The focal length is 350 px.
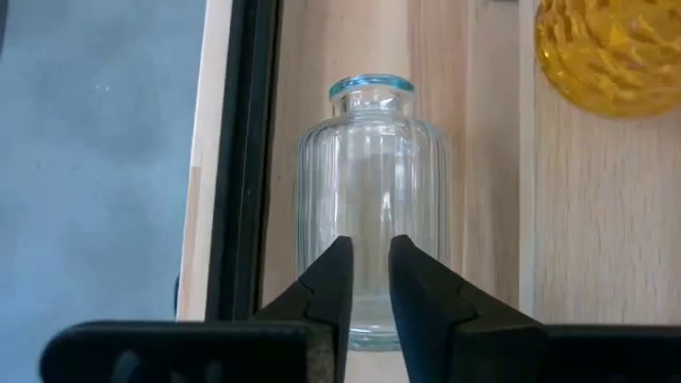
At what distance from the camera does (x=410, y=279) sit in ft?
0.263

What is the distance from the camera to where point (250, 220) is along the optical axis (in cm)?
14.6

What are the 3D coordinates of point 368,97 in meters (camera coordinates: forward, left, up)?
(0.126, -0.010, 0.035)

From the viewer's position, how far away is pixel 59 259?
3.518ft

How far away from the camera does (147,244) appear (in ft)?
3.206

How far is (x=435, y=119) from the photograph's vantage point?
148 millimetres

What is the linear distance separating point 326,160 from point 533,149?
87mm

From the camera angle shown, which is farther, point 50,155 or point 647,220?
point 50,155

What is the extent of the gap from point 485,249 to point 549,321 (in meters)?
0.038

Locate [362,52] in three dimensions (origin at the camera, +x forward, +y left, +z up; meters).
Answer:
(0.152, -0.009, 0.063)

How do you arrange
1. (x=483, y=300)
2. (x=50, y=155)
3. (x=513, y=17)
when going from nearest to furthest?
(x=483, y=300) < (x=513, y=17) < (x=50, y=155)

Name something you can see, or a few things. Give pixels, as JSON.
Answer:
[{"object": "clear ribbed jar", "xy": [370, 181]}]

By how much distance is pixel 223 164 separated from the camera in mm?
146

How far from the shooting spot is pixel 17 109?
3.664 ft

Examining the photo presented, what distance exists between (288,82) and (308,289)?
4.37 inches

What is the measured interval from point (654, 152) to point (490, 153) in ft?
0.203

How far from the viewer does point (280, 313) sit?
0.201 feet

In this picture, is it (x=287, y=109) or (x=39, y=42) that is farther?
(x=39, y=42)
